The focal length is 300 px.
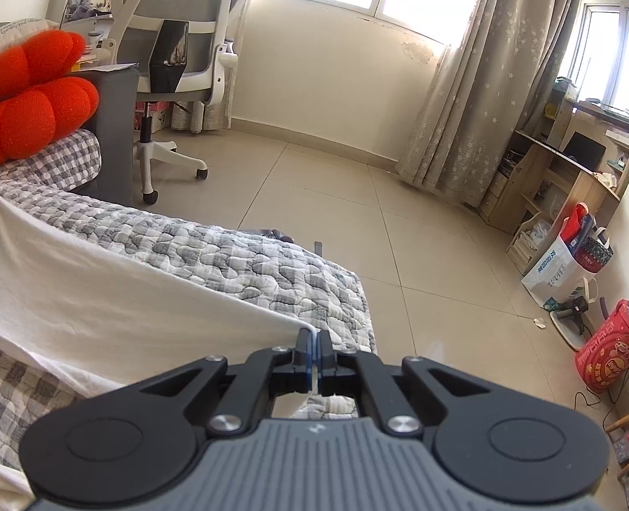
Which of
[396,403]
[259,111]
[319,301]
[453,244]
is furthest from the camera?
[259,111]

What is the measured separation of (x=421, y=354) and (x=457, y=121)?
60.65 inches

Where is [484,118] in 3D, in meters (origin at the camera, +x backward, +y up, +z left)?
(-1.624, 0.908, -1.117)

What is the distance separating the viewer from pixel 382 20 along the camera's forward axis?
1.552 m

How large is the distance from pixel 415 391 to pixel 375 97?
7.063 ft

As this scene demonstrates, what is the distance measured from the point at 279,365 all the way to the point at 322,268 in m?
0.215

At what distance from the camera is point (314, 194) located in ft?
4.844

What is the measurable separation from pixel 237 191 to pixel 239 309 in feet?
3.967

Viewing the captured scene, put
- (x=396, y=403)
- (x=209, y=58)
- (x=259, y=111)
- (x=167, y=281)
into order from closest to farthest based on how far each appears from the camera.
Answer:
(x=396, y=403), (x=167, y=281), (x=209, y=58), (x=259, y=111)

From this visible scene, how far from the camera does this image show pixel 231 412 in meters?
0.058

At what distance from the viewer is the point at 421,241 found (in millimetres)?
1381

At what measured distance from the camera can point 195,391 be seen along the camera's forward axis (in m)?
0.067

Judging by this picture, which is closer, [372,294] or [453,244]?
[372,294]

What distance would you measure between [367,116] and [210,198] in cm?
132.8

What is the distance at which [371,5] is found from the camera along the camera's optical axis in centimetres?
149.3

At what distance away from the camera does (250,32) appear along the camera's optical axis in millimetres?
1652

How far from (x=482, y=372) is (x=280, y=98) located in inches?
78.44

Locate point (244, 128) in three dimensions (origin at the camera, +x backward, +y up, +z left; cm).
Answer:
(-198.4, 90.3, 49.3)

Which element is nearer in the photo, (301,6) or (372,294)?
(372,294)

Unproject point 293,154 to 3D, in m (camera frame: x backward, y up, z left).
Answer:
(-1.864, 0.645, 0.135)

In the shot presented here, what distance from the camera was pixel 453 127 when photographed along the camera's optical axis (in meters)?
1.678

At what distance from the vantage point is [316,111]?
6.426ft

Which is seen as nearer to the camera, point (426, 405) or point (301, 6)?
point (426, 405)
